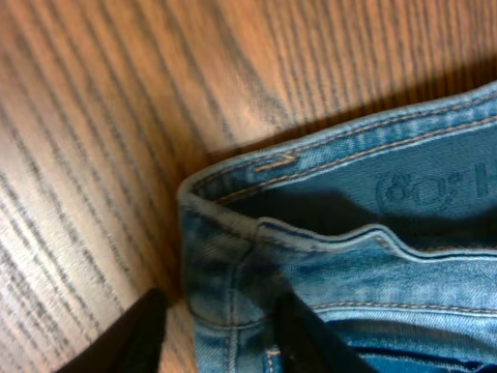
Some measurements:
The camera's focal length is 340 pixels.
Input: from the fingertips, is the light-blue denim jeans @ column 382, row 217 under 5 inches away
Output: yes
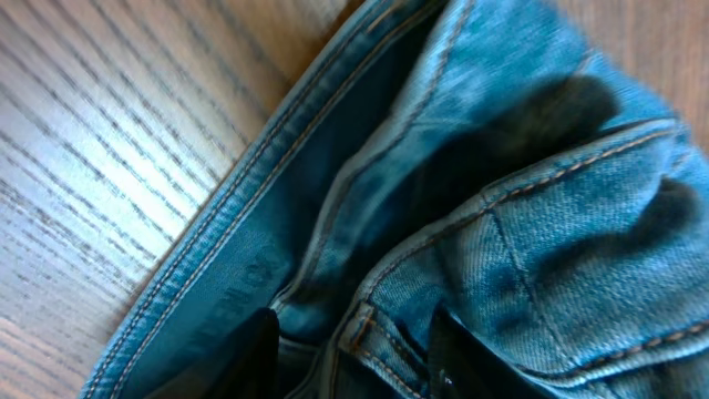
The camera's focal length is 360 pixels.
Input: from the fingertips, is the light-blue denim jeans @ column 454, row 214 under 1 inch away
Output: no
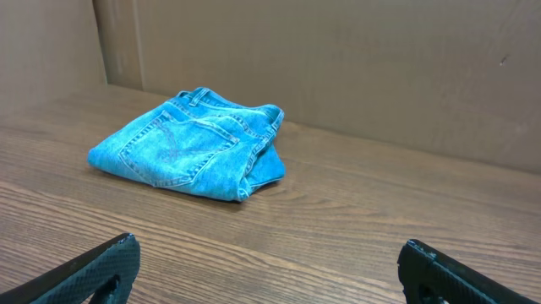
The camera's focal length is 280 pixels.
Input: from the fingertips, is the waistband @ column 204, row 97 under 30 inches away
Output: yes
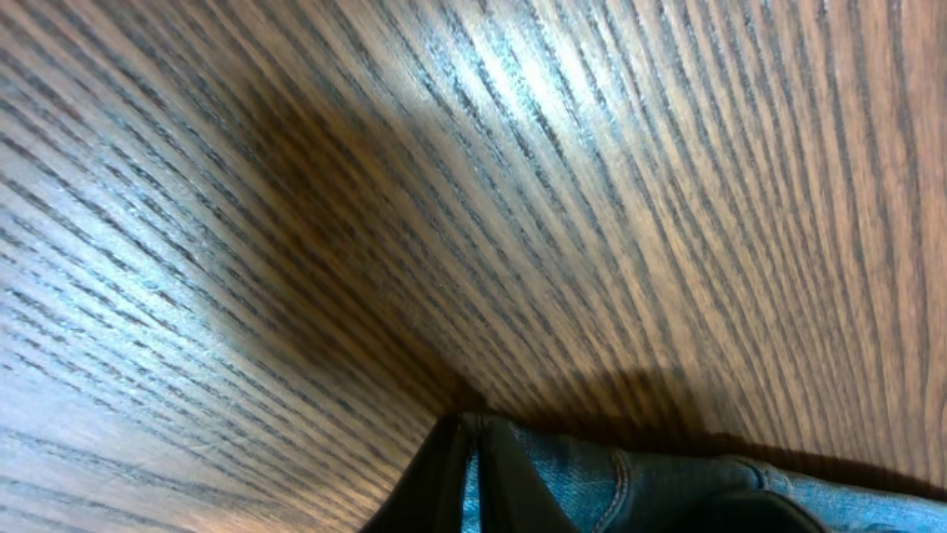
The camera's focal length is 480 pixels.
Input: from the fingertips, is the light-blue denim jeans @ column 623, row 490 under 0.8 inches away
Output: no
